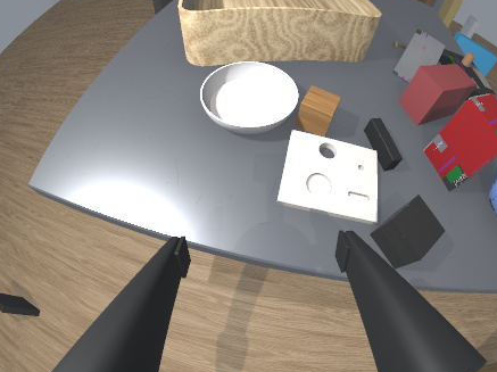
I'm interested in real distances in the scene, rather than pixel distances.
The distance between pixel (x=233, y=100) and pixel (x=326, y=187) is 14.7 centimetres.
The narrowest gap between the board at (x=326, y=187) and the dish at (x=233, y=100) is 1.2 centimetres.
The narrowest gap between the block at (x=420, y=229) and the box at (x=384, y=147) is 4.8 centimetres.
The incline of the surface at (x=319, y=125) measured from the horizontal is 90°.
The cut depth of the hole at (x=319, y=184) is 0.4 centimetres.
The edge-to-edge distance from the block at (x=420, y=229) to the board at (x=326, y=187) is 0.5 centimetres.
